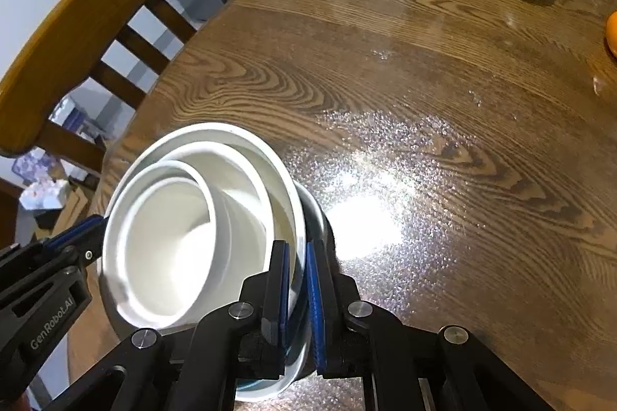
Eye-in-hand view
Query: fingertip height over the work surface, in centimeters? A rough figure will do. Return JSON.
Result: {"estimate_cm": 7}
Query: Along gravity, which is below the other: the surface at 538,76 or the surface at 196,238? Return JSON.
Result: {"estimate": "surface at 538,76"}
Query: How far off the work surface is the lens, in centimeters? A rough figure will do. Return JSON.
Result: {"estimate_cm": 20}
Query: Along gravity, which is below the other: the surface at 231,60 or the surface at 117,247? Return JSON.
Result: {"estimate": "surface at 231,60"}
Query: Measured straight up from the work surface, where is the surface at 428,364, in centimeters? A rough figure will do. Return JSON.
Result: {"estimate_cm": 11}
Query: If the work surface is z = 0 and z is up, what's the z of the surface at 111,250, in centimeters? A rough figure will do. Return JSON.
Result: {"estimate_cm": 8}
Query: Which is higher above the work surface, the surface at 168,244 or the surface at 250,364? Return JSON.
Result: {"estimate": "surface at 250,364"}
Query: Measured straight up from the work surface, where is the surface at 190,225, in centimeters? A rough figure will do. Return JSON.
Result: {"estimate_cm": 5}
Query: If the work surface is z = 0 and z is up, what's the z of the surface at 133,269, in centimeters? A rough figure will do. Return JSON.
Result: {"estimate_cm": 7}
